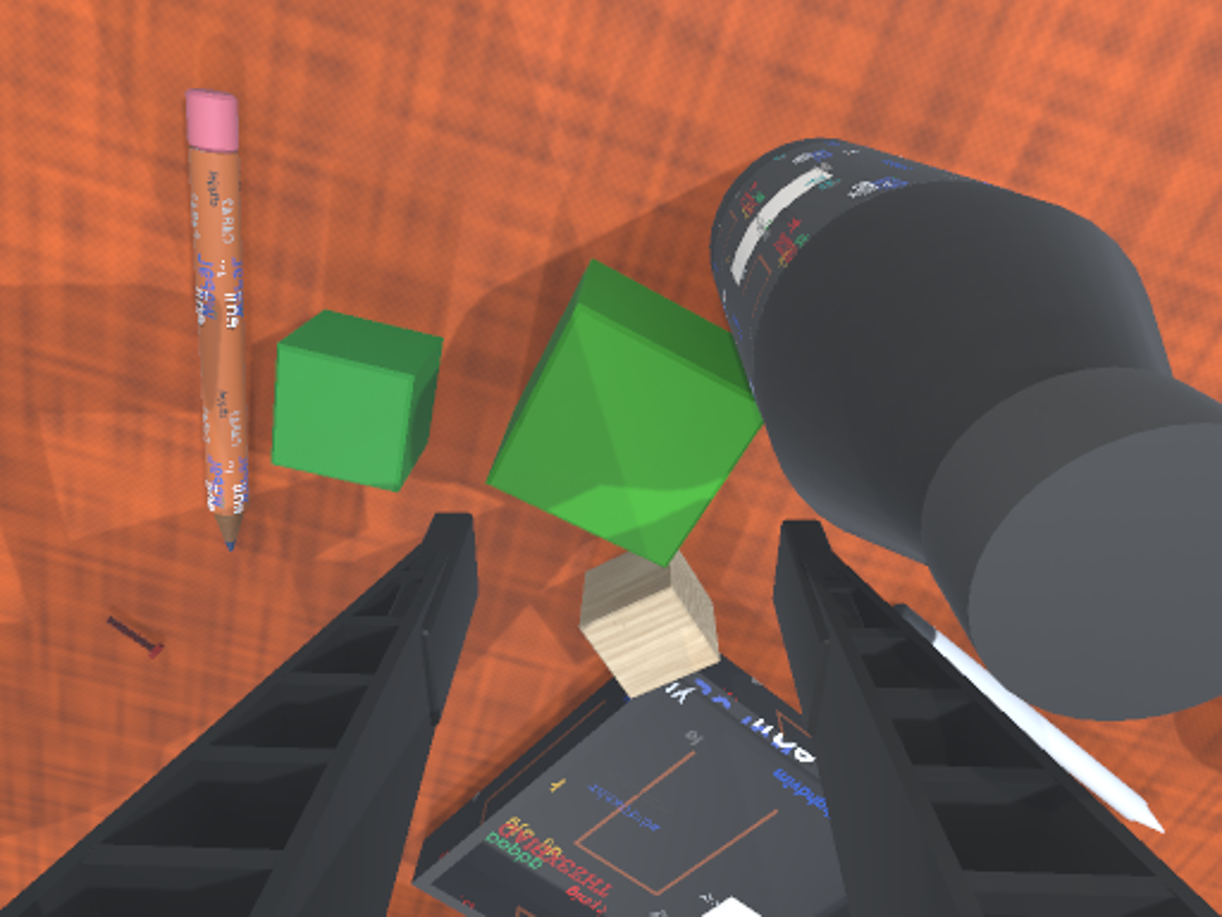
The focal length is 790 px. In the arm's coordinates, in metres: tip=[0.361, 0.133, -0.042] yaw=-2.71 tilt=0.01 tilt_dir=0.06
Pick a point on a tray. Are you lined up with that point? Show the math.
Tray: at (650, 813)
Spot straight below the gripper: (627, 502)
Offset right in the image: about 0.011 m
Offset up in the image: about -0.156 m
Image right, in the arm's axes = (cos(yaw), sin(yaw)) = (cos(-2.71), sin(-2.71)) = (-0.908, -0.418)
Image up, in the arm's axes = (-sin(yaw), cos(yaw)) = (0.418, -0.908)
Move = offset right * image right + offset up * image up = 0.011 * (-0.908, -0.418) + (-0.156) * (0.418, -0.908) = (-0.075, 0.137) m
Goal = tip + move = (0.361, 0.133) + (-0.075, 0.137) = (0.286, 0.270) m
Distance to move = sqrt((-0.075)^2 + 0.137^2) = 0.156 m
Lined up (within 0.02 m)? 0.156 >= 0.02, so no
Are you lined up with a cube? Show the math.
Cube: at (354, 399)
Spot straight below the gripper: (627, 502)
Offset right in the image: about -0.068 m
Offset up in the image: about 0.018 m
Image right, in the arm's axes = (cos(yaw), sin(yaw)) = (cos(-2.71), sin(-2.71)) = (-0.908, -0.418)
Image up, in the arm's axes = (-sin(yaw), cos(yaw)) = (0.418, -0.908)
Move = offset right * image right + offset up * image up = -0.068 * (-0.908, -0.418) + 0.018 * (0.418, -0.908) = (0.069, 0.012) m
Goal = tip + move = (0.361, 0.133) + (0.069, 0.012) = (0.430, 0.145) m
Distance to move = sqrt(0.069^2 + 0.012^2) = 0.070 m
Lined up (within 0.02 m)? 0.070 >= 0.02, so no
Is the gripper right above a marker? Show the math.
Marker: at (220, 299)
Spot straight below the gripper: (627, 502)
Offset right in the image: about -0.108 m
Offset up in the image: about 0.036 m
Image right, in the arm's axes = (cos(yaw), sin(yaw)) = (cos(-2.71), sin(-2.71)) = (-0.908, -0.418)
Image up, in the arm's axes = (-sin(yaw), cos(yaw)) = (0.418, -0.908)
Move = offset right * image right + offset up * image up = -0.108 * (-0.908, -0.418) + 0.036 * (0.418, -0.908) = (0.113, 0.012) m
Goal = tip + move = (0.361, 0.133) + (0.113, 0.012) = (0.474, 0.145) m
Distance to move = sqrt(0.113^2 + 0.012^2) = 0.114 m
Lined up (within 0.02 m)? 0.114 >= 0.02, so no
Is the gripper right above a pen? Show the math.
Pen: at (1039, 729)
Spot straight below the gripper: (627, 502)
Offset right in the image: about 0.138 m
Offset up in the image: about -0.102 m
Image right, in the arm's axes = (cos(yaw), sin(yaw)) = (cos(-2.71), sin(-2.71)) = (-0.908, -0.418)
Image up, in the arm's axes = (-sin(yaw), cos(yaw)) = (0.418, -0.908)
Move = offset right * image right + offset up * image up = 0.138 * (-0.908, -0.418) + (-0.102) * (0.418, -0.908) = (-0.168, 0.035) m
Goal = tip + move = (0.361, 0.133) + (-0.168, 0.035) = (0.193, 0.168) m
Distance to move = sqrt((-0.168)^2 + 0.035^2) = 0.172 m
Lined up (within 0.02 m)? 0.172 >= 0.02, so no
